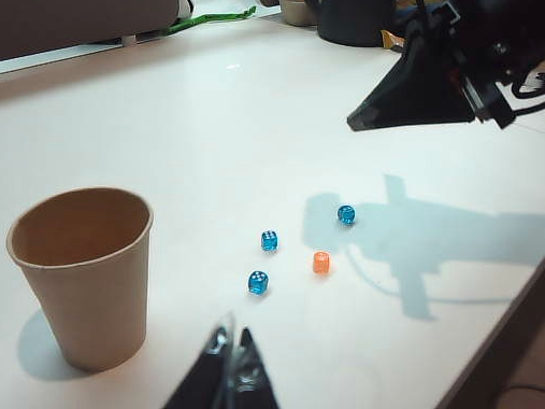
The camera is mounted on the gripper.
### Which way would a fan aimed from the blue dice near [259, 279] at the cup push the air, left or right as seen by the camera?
left

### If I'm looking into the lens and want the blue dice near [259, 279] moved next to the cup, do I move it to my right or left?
right

